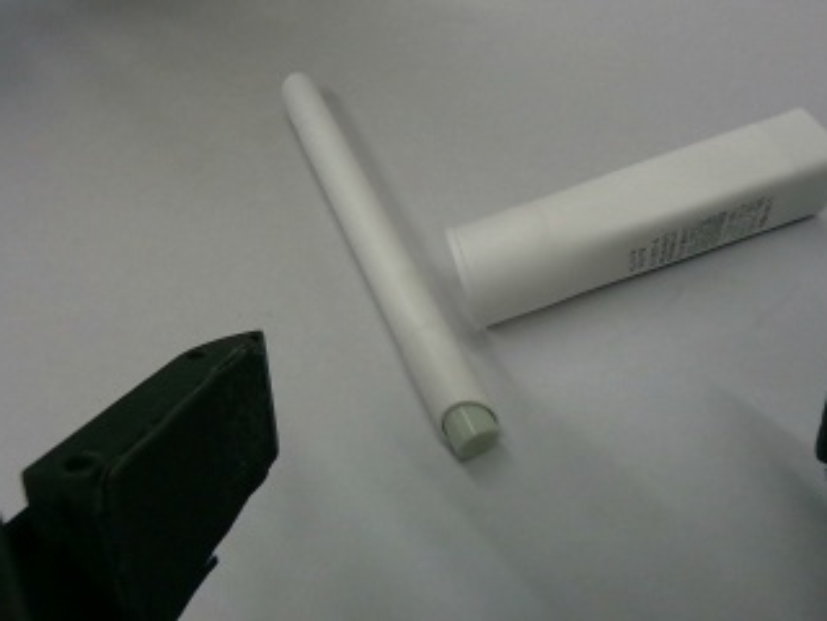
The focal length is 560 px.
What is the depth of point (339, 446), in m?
0.128
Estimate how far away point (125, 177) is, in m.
0.196
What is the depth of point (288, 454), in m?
0.129
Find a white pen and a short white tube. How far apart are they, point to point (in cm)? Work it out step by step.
White pen: at (461, 412), depth: about 11.5 cm
Short white tube: at (750, 179), depth: about 12.1 cm
Offset across the image: about 7.9 cm
Depth offset = 12.1 - 11.5 = 0.6 cm
Straight-line distance = sqrt(offset across the image^2 + depth offset^2) = sqrt(7.9^2 + 0.6^2) = 7.9 cm
